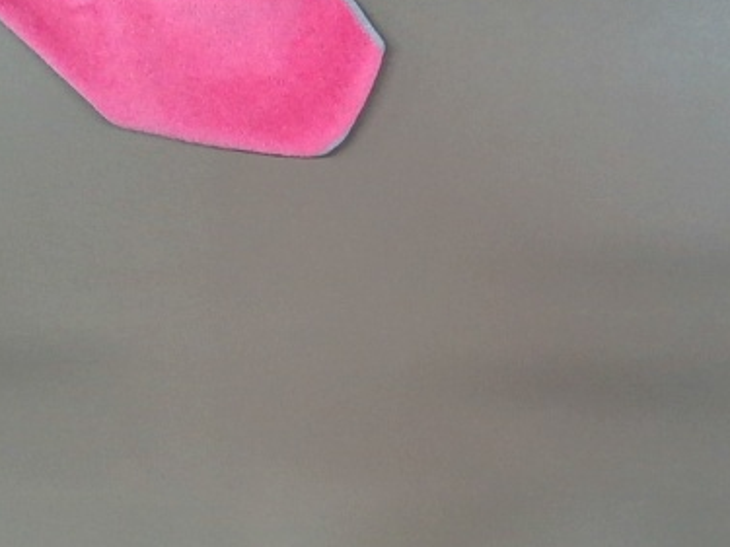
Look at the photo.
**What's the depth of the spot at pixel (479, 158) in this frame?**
The spot at pixel (479, 158) sits about 22 in away.

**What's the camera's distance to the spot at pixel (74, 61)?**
Roughly 21 in.

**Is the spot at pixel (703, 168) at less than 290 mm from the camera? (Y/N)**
N

